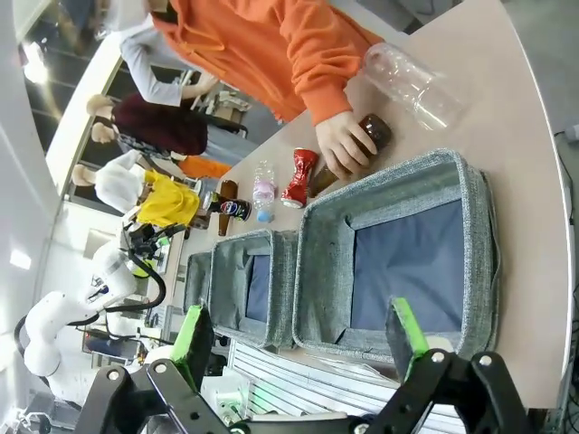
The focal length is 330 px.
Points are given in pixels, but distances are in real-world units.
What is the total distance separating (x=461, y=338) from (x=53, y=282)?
535.7 centimetres

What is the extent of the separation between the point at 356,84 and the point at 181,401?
0.688 m

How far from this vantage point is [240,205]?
3.152 ft

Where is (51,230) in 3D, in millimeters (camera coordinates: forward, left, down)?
(4148, 3710, 100)

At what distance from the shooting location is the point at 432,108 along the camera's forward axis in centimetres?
45.2

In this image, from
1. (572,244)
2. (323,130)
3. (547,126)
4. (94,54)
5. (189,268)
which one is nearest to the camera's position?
(572,244)

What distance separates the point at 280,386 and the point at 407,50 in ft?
2.888

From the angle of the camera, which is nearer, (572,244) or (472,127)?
(572,244)

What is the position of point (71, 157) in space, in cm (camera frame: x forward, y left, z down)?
(414.6, 331.2, -100.1)

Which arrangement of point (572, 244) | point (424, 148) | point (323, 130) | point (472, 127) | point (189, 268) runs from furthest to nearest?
point (189, 268)
point (323, 130)
point (424, 148)
point (472, 127)
point (572, 244)

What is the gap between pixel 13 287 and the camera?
9.594 feet

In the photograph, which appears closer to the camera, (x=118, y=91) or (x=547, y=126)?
(x=547, y=126)

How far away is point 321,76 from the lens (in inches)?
20.37

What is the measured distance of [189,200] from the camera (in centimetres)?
294.9

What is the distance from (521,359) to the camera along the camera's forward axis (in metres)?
0.258

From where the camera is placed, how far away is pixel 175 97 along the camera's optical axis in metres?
1.279

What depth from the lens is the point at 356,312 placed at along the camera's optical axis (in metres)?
0.485

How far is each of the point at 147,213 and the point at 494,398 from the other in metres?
2.906

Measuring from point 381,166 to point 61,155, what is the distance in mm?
5027

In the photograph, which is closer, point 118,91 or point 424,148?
point 424,148

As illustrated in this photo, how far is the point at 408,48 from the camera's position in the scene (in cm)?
52.4

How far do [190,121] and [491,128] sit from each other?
2.822 metres

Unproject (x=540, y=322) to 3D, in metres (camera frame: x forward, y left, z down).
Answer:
(0.252, -0.254, 0.100)
